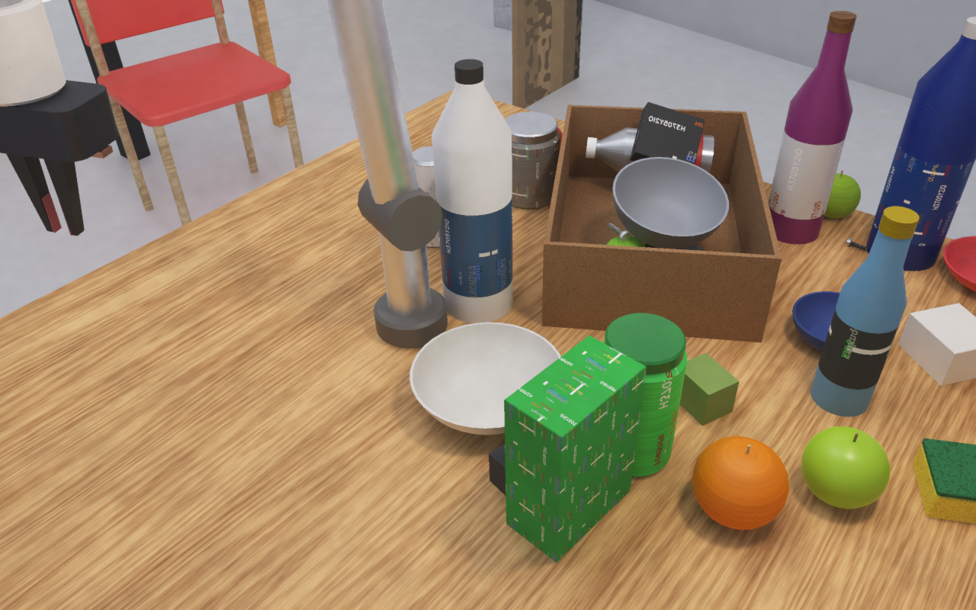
farthest of the bowl seen at 669,202 and the point at 926,333 = bowl seen at 669,202
real distance the bottle seen at 474,200 to the box seen at 942,342 (millimeters) = 530
estimated depth of the point at 942,236 (millimeters) = 1026
measured distance the bowl seen at 669,202 to the point at 343,28 (millimeters) = 522
